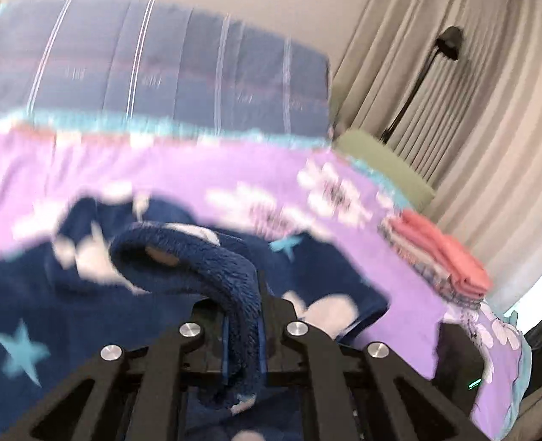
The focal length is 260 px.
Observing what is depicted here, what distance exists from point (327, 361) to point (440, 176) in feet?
4.28

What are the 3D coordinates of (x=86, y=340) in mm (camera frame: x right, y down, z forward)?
(-149, 102, 161)

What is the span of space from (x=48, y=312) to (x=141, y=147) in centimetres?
50.0

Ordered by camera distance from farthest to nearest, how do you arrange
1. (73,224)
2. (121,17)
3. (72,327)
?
(121,17) → (73,224) → (72,327)

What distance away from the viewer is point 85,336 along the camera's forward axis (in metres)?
0.16

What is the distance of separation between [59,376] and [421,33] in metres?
1.68

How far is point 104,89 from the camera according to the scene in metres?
0.57

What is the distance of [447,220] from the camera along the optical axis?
1064 mm

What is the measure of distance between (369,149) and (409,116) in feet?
0.98

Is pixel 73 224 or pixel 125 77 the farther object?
pixel 125 77

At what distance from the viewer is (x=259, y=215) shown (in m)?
0.44

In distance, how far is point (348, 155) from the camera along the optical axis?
45.86 inches

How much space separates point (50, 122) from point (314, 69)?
1.10 metres

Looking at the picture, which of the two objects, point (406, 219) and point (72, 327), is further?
point (406, 219)

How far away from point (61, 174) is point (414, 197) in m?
1.19

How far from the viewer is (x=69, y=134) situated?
1.526ft

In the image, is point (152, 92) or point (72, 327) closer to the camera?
point (72, 327)

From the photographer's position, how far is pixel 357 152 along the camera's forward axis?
1169 mm

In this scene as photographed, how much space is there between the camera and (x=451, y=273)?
0.43 metres

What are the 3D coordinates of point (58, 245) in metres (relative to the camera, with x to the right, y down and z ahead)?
(-0.204, 0.027, 0.194)

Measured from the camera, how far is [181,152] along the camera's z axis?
0.58 m

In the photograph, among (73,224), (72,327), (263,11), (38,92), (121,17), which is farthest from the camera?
(263,11)

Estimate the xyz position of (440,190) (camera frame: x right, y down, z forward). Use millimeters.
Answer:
(815, -135, 1065)
